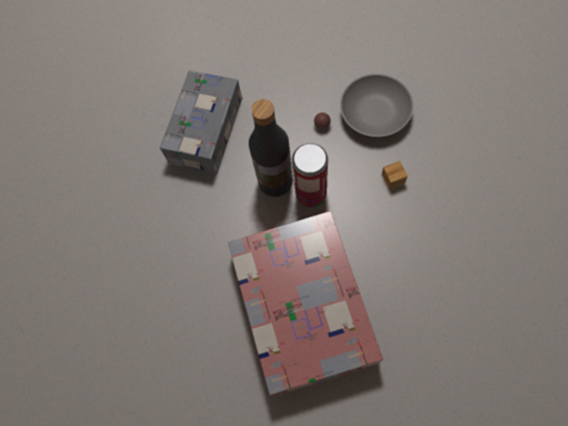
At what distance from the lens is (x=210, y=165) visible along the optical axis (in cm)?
92.1

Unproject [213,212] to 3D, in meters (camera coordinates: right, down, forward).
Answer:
(-0.118, -0.001, 0.929)

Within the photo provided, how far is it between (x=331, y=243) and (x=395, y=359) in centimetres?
19.7

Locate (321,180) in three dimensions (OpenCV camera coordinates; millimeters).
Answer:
(56, -49, 828)

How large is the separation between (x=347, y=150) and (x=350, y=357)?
0.36 metres

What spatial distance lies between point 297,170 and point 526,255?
15.25 inches

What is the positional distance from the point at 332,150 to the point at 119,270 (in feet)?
1.34

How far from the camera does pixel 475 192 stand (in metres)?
0.91

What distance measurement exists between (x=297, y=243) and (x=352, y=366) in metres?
0.20

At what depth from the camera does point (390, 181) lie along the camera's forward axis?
35.32 inches

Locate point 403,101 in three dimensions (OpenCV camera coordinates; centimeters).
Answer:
(20.7, -19.4, 96.4)

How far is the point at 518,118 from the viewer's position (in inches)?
37.65

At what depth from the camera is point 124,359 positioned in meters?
0.85

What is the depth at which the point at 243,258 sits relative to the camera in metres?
0.84

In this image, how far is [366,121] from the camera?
0.97 metres

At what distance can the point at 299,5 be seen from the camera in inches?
42.10

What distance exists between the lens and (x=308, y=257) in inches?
32.70

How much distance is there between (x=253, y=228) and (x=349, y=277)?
0.623 feet
